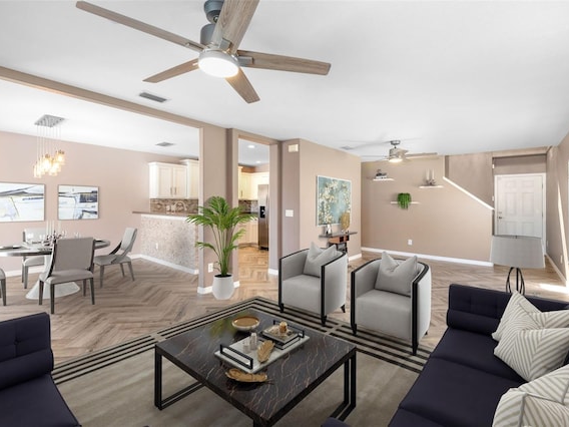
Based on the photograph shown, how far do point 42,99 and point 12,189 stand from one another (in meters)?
2.59

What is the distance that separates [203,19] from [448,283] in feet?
17.0

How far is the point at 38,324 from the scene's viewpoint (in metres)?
1.70

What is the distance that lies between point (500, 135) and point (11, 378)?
6.48 meters

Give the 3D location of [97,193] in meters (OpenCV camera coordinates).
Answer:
(-3.98, -0.42, 6.26)

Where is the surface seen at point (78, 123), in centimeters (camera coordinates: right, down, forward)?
(-327, -142, 466)

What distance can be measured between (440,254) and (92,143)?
322 inches

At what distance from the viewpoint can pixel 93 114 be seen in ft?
13.9

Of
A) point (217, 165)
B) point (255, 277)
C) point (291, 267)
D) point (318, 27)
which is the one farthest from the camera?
point (255, 277)

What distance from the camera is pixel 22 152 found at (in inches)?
209

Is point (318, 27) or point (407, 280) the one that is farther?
point (407, 280)

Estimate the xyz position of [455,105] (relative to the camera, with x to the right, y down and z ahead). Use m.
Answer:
(2.06, -1.30, 3.52)

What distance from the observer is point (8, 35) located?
2.18 metres

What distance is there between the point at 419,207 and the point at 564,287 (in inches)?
123

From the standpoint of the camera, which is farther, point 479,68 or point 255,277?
point 255,277

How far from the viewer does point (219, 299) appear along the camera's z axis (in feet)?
13.4

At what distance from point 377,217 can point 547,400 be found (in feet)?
23.8

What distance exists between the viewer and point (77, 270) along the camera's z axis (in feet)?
12.9

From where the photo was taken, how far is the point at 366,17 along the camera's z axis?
1894 mm

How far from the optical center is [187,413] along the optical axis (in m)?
1.90

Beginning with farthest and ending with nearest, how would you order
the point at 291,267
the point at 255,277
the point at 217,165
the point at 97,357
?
the point at 255,277, the point at 217,165, the point at 291,267, the point at 97,357

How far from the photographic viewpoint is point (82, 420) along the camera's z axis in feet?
5.98

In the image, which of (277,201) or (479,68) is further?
(277,201)
